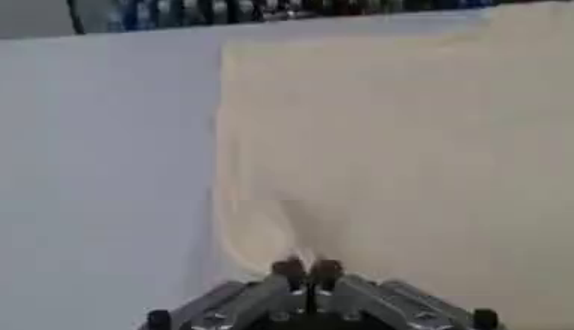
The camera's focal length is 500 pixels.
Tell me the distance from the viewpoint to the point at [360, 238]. 30.2 cm.
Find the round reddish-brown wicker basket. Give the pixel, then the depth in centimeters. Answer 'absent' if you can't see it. absent
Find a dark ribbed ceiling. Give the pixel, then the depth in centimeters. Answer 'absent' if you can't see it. absent
